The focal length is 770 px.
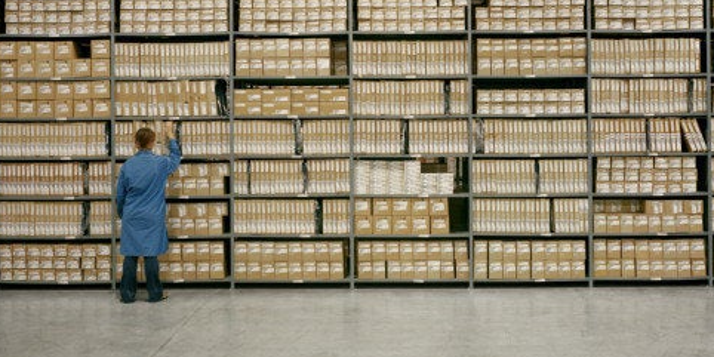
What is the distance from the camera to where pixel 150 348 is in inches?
182

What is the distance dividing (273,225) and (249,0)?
74.3 inches

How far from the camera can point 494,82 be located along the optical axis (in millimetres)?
6874

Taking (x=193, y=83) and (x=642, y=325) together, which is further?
(x=193, y=83)

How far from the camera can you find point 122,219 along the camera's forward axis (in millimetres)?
5946

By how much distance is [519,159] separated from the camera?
6.53 m

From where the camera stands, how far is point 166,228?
629 cm

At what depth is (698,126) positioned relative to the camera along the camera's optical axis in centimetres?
639

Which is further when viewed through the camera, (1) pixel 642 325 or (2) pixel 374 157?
(2) pixel 374 157

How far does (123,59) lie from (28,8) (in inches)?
35.9

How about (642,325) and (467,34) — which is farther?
(467,34)

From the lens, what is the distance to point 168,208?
21.2 feet

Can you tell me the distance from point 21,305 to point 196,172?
65.3 inches

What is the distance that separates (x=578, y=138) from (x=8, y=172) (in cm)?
474

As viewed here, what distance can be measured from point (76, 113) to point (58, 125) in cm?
20

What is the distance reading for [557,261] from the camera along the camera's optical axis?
6390mm

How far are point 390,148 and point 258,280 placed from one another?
1546 mm

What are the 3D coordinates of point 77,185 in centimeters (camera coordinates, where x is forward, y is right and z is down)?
(649, -232, 6)

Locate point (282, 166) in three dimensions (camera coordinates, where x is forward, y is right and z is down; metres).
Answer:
(6.42, -0.62, -0.10)

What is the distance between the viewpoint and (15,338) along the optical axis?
4954mm

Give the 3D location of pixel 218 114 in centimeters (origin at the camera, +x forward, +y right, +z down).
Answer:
(642, -115, -53)
